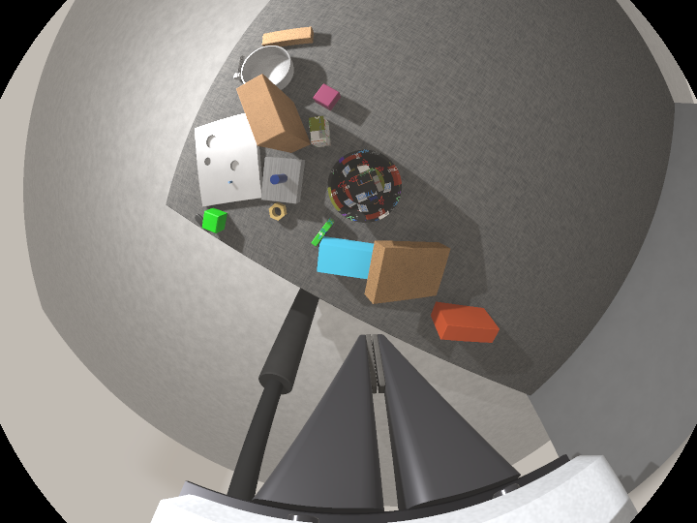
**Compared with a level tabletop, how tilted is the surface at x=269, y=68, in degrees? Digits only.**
0

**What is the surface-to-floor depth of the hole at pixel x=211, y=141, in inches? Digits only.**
0.2

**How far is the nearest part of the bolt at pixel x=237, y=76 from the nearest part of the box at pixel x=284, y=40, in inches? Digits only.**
1.5

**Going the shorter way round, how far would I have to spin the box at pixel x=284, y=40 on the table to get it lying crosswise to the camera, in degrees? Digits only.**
1

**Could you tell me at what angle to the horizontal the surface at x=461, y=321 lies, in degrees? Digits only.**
89

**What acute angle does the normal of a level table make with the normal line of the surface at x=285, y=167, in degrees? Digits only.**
0

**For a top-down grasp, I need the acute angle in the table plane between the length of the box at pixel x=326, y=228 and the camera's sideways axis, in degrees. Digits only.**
53

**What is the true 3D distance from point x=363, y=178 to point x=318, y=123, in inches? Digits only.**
4.4

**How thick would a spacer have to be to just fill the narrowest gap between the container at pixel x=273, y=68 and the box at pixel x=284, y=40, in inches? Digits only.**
0.6

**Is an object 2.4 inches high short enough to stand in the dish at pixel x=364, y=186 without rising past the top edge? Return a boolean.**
False

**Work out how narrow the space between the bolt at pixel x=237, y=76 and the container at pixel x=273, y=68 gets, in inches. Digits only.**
0.3

